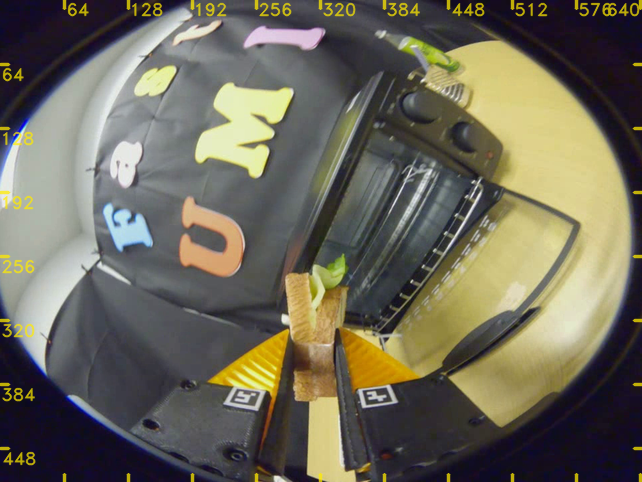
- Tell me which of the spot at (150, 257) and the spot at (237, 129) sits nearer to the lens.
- The spot at (237, 129)
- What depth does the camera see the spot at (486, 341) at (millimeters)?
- Roughly 154 mm
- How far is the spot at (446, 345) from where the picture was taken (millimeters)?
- Roughly 207 mm
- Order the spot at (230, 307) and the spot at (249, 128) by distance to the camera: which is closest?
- The spot at (249, 128)
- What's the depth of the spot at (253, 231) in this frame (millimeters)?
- Roughly 759 mm
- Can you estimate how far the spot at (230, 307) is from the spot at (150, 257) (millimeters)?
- Roughly 542 mm
